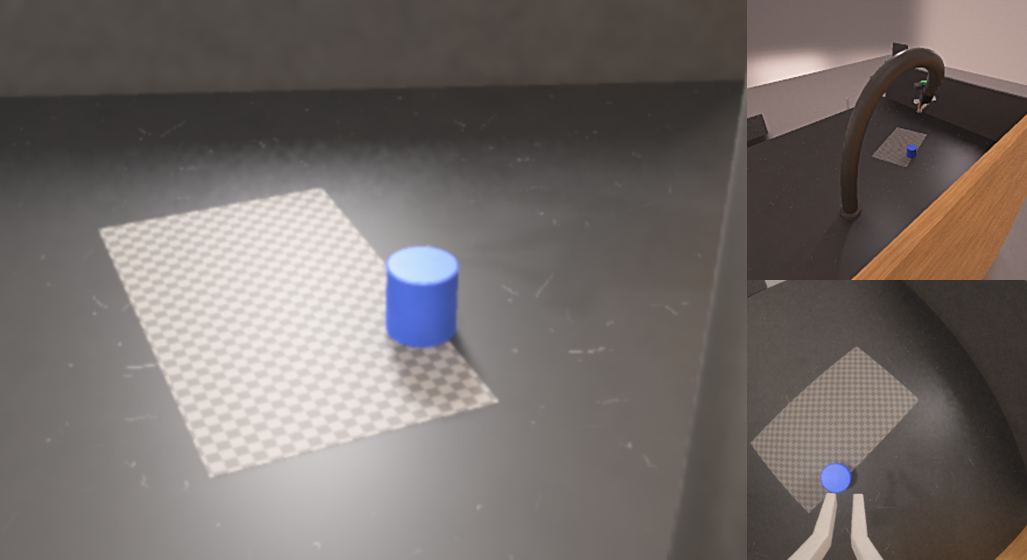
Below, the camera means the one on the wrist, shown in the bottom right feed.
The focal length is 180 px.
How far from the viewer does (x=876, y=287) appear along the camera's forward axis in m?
0.503

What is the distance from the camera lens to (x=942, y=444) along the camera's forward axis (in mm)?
399

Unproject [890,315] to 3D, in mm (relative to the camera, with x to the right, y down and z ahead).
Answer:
(18, -309, 472)

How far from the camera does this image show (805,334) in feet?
1.345

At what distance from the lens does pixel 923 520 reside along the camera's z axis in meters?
0.349

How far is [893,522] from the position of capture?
33.8 cm

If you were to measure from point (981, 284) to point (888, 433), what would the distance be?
1.528 feet

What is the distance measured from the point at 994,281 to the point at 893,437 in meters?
0.471

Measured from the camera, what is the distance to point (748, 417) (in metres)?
0.331

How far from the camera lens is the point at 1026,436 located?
43.8 centimetres

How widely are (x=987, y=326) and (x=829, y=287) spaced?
51.4 centimetres

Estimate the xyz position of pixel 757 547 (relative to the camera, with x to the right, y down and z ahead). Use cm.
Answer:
(-28.4, 29.9, 26.0)

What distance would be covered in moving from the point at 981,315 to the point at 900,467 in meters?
0.461

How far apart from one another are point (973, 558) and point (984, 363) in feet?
1.819

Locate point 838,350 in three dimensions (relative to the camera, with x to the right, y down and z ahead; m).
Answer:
(-0.117, -0.174, 0.412)

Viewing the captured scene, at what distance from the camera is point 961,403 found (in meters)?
0.436

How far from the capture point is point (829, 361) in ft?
1.315

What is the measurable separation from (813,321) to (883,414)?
0.332 m
